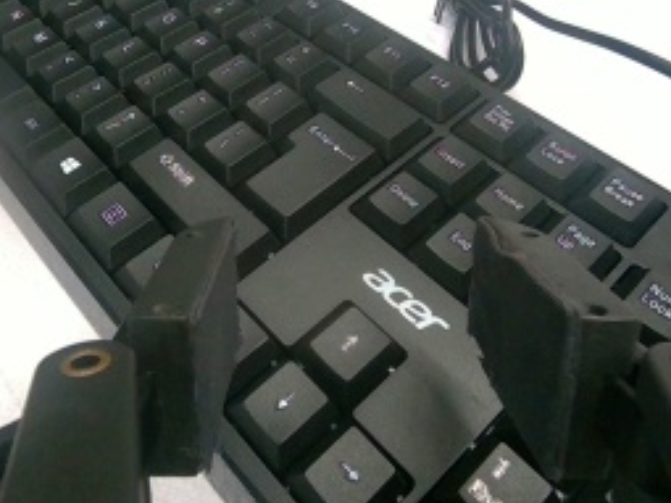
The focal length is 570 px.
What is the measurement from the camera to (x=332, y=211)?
14.9 cm

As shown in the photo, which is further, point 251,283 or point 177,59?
point 177,59

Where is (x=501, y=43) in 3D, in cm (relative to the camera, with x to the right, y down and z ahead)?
(5.5, -6.9, 19.1)

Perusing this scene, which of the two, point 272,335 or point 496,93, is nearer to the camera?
point 272,335

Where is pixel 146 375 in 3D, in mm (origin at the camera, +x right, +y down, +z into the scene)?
(-24, 15, 71)

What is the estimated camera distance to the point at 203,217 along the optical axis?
14.4cm

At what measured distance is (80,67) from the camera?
0.583 feet

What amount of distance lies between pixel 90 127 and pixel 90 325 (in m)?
0.060

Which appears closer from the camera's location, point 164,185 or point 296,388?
point 296,388

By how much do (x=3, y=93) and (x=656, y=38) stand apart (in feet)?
0.782

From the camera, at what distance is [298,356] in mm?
127

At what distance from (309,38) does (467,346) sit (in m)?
0.117

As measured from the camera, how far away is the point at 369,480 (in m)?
0.112

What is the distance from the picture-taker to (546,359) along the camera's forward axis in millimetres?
77

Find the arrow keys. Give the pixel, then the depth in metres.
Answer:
[319,396], 0.121 metres

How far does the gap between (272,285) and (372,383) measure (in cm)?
3.3

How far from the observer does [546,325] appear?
0.251 feet

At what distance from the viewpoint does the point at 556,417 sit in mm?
76
